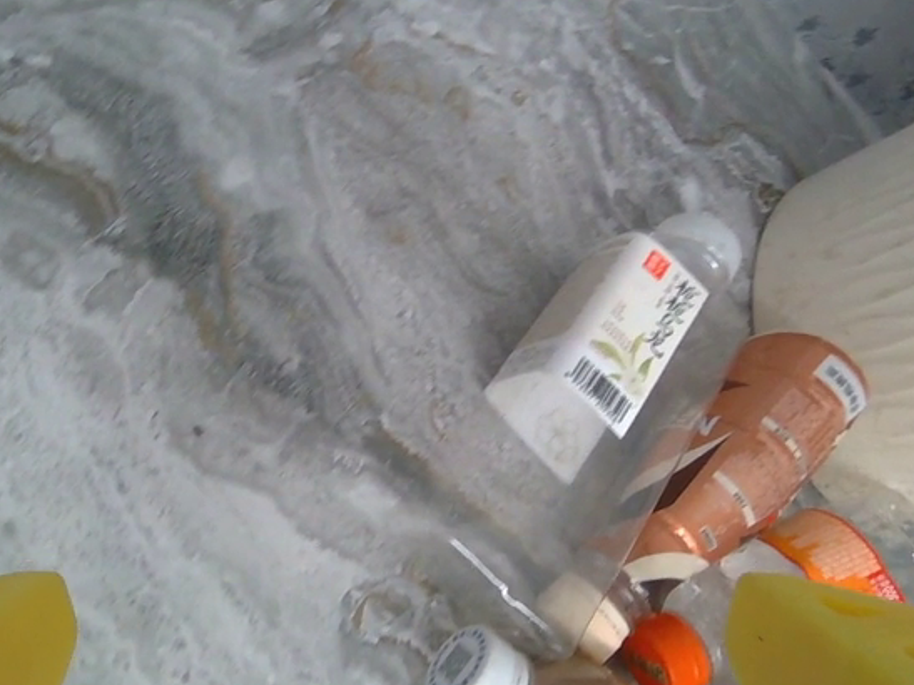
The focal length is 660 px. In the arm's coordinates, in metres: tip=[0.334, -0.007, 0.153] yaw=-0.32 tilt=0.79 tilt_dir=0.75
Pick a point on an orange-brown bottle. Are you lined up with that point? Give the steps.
Orange-brown bottle: pixel (749, 463)
Spot straight below the gripper: (216, 556)
Gap right in the picture ≈ 0.188 m
Gap up in the picture ≈ 0.032 m
Picture right, in the arm's axes = (cos(yaw), sin(yaw)) = (cos(-0.32), sin(-0.32)) = (0.949, -0.315)
Picture up, in the arm's axes = (-sin(yaw), cos(yaw)) = (0.315, 0.949)
Move = gap right * picture right + gap up * picture up = 0.188 * (0.949, -0.315) + 0.032 * (0.315, 0.949) = (0.188, -0.029) m
New position = tip + move = (0.334, -0.007) + (0.188, -0.029) = (0.522, -0.036) m
Length of the move = sqrt(0.188^2 + (-0.029)^2) = 0.190 m
Lined up (within 0.02 m)? 0.190 >= 0.02, so no
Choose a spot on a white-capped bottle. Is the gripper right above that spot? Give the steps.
White-capped bottle: pixel (478, 684)
Spot straight below the gripper: (216, 556)
Gap right in the picture ≈ 0.071 m
Gap up in the picture ≈ -0.036 m
Picture right, in the arm's axes = (cos(yaw), sin(yaw)) = (cos(-0.32), sin(-0.32)) = (0.949, -0.315)
Picture up, in the arm's axes = (-sin(yaw), cos(yaw)) = (0.315, 0.949)
Move = gap right * picture right + gap up * picture up = 0.071 * (0.949, -0.315) + (-0.036) * (0.315, 0.949) = (0.056, -0.057) m
New position = tip + move = (0.334, -0.007) + (0.056, -0.057) = (0.390, -0.064) m
Length of the move = sqrt(0.056^2 + (-0.057)^2) = 0.080 m
Lined up (within 0.02 m)? 0.080 >= 0.02, so no
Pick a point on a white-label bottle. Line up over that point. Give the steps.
White-label bottle: pixel (607, 355)
Spot straight below the gripper: (216, 556)
Gap right in the picture ≈ 0.123 m
Gap up in the picture ≈ 0.068 m
Picture right, in the arm's axes = (cos(yaw), sin(yaw)) = (cos(-0.32), sin(-0.32)) = (0.949, -0.315)
Picture up, in the arm's axes = (-sin(yaw), cos(yaw)) = (0.315, 0.949)
Move = gap right * picture right + gap up * picture up = 0.123 * (0.949, -0.315) + 0.068 * (0.315, 0.949) = (0.138, 0.026) m
New position = tip + move = (0.334, -0.007) + (0.138, 0.026) = (0.472, 0.019) m
Length of the move = sqrt(0.138^2 + 0.026^2) = 0.140 m
Lined up before the move (within 0.02 m)? 0.140 >= 0.02, so no
